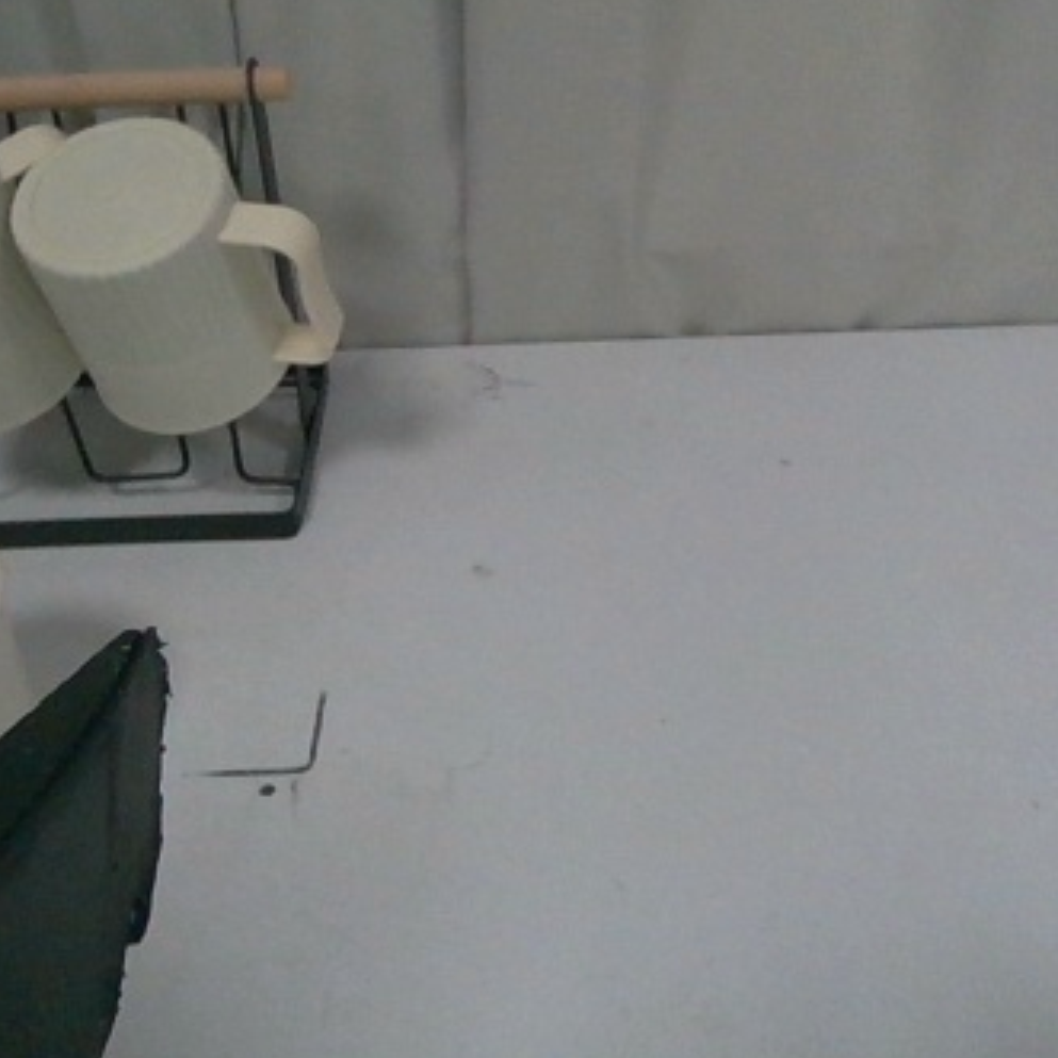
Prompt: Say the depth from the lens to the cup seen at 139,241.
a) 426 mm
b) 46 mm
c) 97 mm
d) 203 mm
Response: a

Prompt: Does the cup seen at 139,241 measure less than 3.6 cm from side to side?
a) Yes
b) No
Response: b

